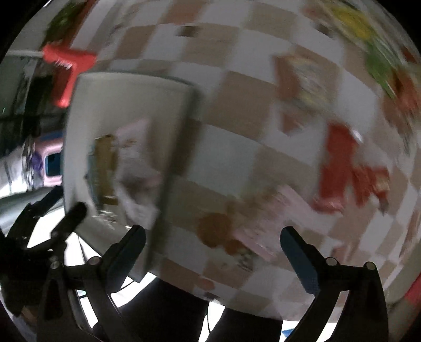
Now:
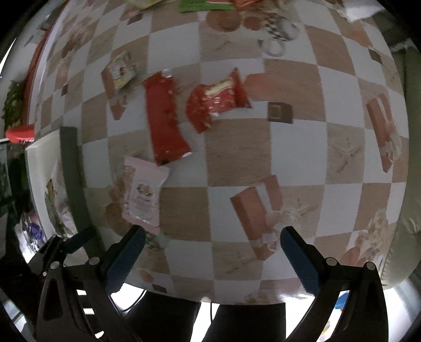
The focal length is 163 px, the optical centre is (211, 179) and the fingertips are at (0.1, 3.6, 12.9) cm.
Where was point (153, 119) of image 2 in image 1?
[334, 170]
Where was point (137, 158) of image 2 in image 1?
[296, 193]
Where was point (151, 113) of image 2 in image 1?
[334, 162]
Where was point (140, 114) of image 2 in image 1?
[314, 149]
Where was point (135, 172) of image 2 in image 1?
[289, 206]
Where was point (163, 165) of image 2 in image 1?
[316, 211]
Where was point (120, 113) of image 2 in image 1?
[290, 129]
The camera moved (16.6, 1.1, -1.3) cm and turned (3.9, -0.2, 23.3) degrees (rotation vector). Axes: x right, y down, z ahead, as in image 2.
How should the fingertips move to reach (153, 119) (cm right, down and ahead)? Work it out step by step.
Same point in image 1: (334, 170)
Lens distortion: too large to triangulate
Estimated depth ≈ 14.3 cm
Right of the camera ≈ -5.7 cm
Down from the camera ≈ -5.8 cm
Offset = (right, down, depth) - fingertips = (-5.7, -5.8, 14.3) - (0.1, 3.6, 12.9) = (-5.8, -9.4, 1.4) cm
Between the fingers? no
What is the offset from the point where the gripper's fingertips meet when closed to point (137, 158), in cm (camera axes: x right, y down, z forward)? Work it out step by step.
Same point in image 1: (296, 193)
Lens distortion: too large to triangulate
Estimated depth ≈ 16.1 cm
Right of the camera ≈ -8.0 cm
Down from the camera ≈ -2.3 cm
Offset = (right, down, depth) - fingertips = (-8.0, -2.3, 16.1) - (0.1, 3.6, 12.9) = (-8.1, -5.9, 3.2) cm
Between the fingers? no
